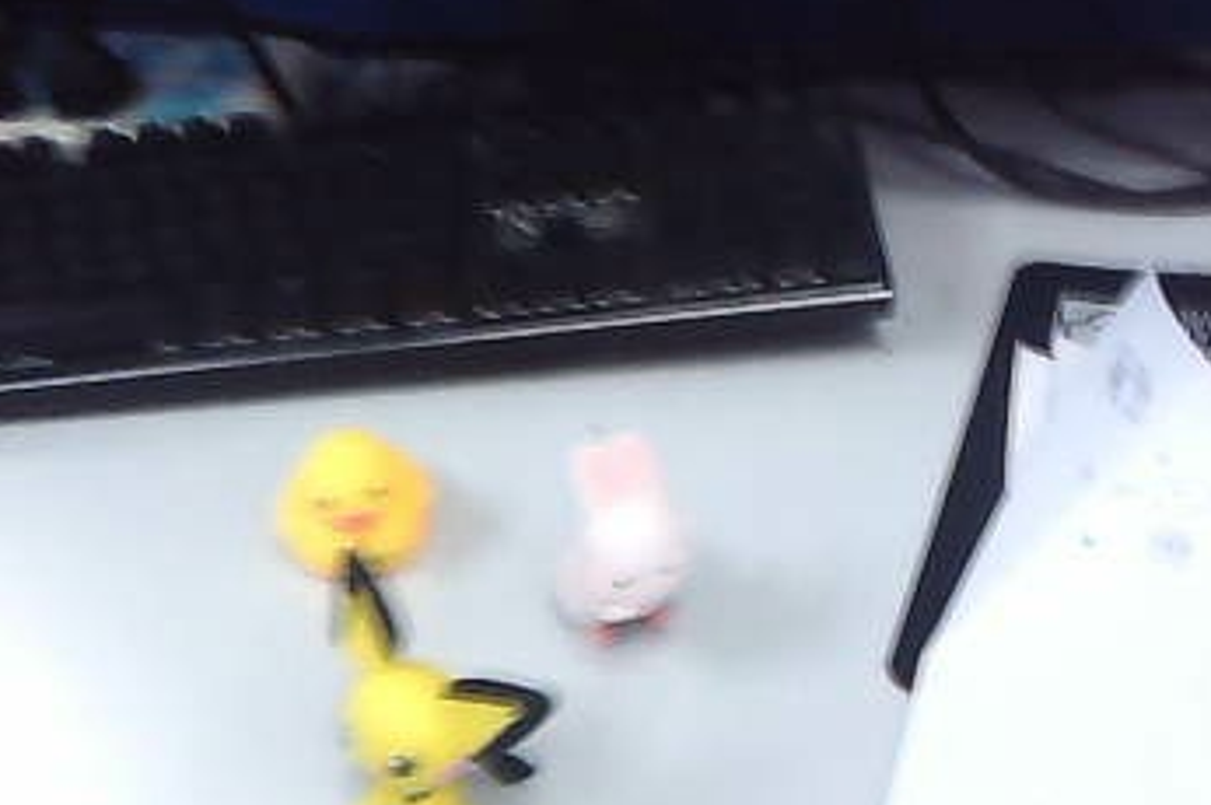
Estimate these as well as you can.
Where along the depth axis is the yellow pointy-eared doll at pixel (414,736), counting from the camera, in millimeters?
367 mm

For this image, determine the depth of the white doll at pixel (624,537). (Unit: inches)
15.8 in

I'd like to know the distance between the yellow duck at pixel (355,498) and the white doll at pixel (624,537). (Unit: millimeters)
93 mm

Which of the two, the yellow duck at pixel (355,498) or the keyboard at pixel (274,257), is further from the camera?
the keyboard

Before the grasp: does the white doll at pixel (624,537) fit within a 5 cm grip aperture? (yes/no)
yes

